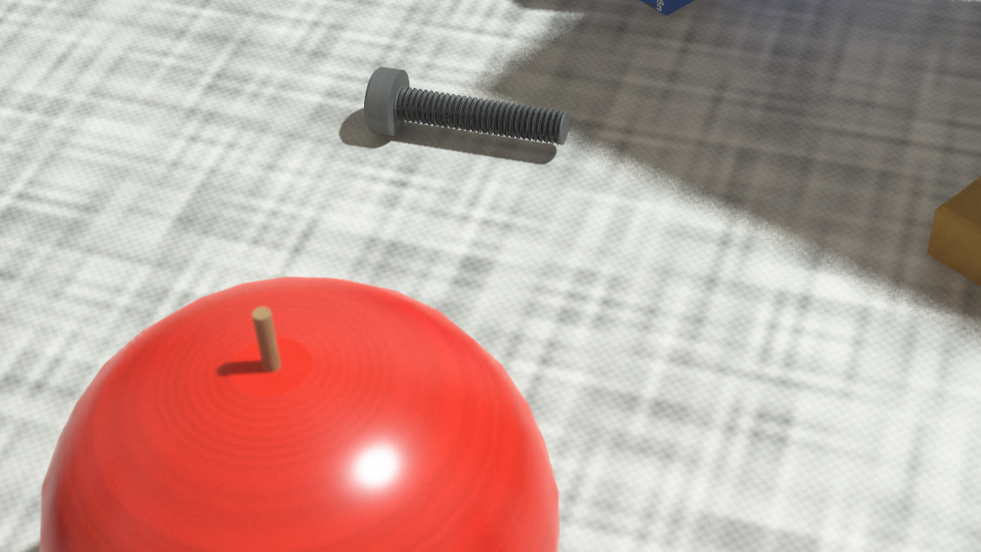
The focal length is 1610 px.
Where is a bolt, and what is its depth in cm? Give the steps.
Pixel: (454, 111)
Endpoints: (364, 97), (567, 131)
Span in the image = √((567 - 364)² + (131 - 97)²) = 206 px
True span ≈ 4.6 cm
Depth = focal length · true span / span in the image = 1610 · 4.6 / 206 = 36.0 cm
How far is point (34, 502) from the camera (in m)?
0.30
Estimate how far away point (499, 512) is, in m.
0.22
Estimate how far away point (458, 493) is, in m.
0.22
